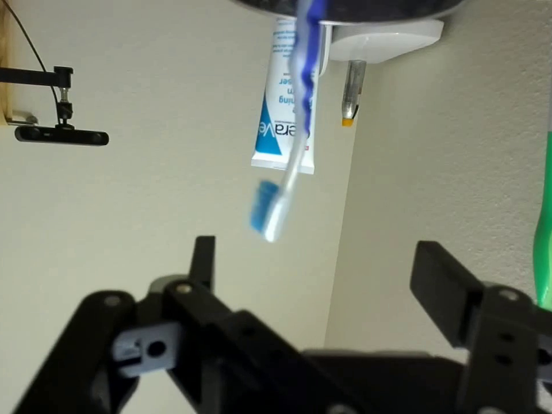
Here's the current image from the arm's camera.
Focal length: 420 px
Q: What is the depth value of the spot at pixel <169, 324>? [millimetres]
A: The distance from the camera to the spot at pixel <169, 324> is 110 mm.
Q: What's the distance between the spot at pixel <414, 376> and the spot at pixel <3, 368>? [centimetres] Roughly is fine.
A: A straight line from the spot at pixel <414, 376> to the spot at pixel <3, 368> would be 214 cm long.
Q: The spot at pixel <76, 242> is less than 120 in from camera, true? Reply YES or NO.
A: YES.
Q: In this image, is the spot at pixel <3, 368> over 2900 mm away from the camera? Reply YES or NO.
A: NO.
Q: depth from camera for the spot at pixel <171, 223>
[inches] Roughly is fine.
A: The spot at pixel <171, 223> lies at roughly 65 in from the camera.
